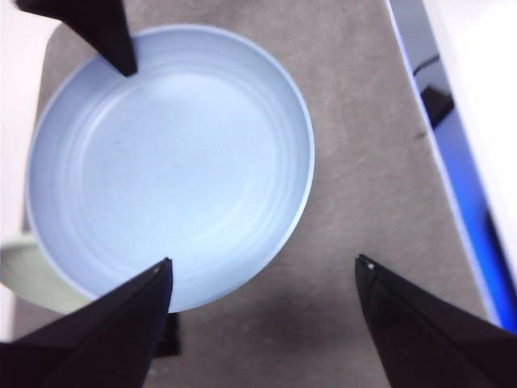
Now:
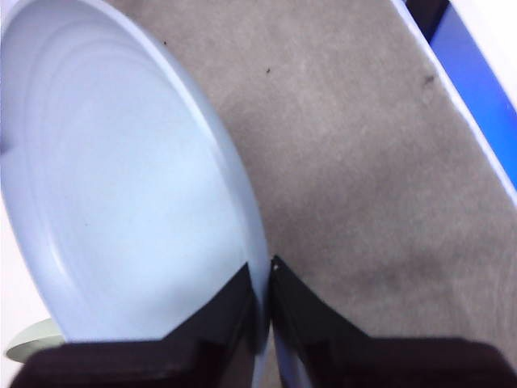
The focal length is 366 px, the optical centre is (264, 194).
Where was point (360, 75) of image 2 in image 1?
[370, 120]
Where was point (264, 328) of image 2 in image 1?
on the gripper
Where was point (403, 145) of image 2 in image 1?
[389, 178]
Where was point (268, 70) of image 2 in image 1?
hidden
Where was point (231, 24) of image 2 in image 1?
[279, 56]
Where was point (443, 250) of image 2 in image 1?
[398, 264]
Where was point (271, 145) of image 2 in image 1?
hidden
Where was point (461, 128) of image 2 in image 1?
[435, 175]
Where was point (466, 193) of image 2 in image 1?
[427, 224]
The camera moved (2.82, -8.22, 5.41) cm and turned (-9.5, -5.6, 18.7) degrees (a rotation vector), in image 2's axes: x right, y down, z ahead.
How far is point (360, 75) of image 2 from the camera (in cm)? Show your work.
Match in image 1: (370, 120)
Lens distortion: small
Without the rotation = (370, 120) rotated by (9.5, 5.6, -18.7) degrees = (374, 12)
Shift in y = 12 − 75 = -63 px
Pixels from centre = 12 − 194 = -182 px
Depth = (focal length × move down − pixels from centre × move ahead) ÷ shift = (366 × (-8.22) − (-182) × 5.41) ÷ (-63) = (-3008.52 − (-984.62)) ÷ (-63) = -2023.9 ÷ (-63) = 32.1 cm
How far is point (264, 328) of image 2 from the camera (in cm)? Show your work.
Match in image 1: it moves with the camera, so can't triangulate
Estimated depth ≈ 11.3 cm
